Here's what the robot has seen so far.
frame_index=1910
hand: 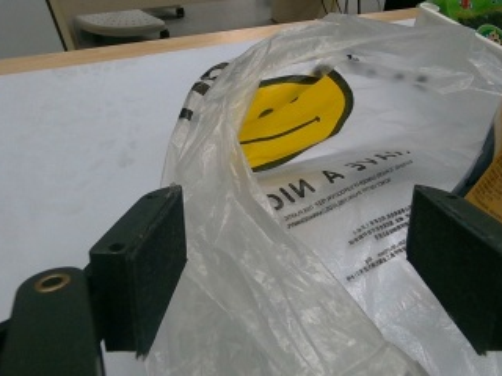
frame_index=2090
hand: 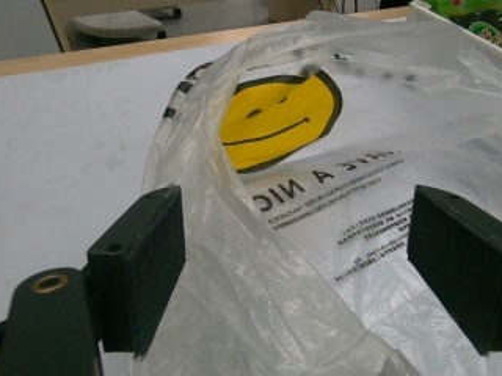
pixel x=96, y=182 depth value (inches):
10.1
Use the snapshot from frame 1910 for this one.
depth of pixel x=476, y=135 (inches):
10.7
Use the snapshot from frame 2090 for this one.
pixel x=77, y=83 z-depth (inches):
14.0
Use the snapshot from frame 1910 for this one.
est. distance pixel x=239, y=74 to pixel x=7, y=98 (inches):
10.5
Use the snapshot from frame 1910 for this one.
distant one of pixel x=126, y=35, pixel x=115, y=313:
pixel x=126, y=35
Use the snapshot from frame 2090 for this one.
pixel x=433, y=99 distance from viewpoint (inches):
9.2
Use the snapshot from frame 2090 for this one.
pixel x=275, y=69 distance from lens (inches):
8.5
